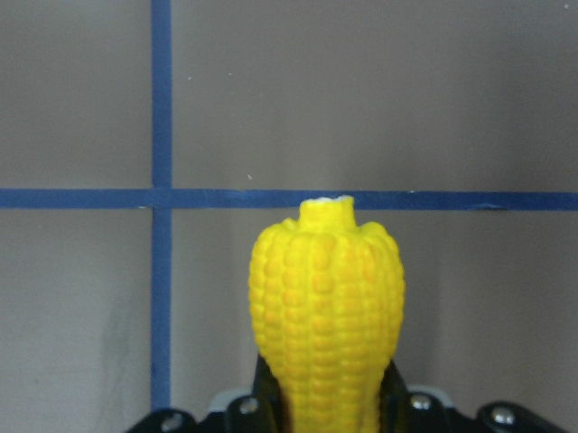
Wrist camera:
Between the surface at (103, 278) and the surface at (92, 374), the distance is 1.9 inches.
In camera coordinates, the surface at (89, 388) has a depth of 8.3 inches.
Looking through the camera, the surface at (478, 69) is about 8.7 inches away.
Measured point to point, the surface at (256, 41) and the surface at (379, 105) are 2.8 inches apart.
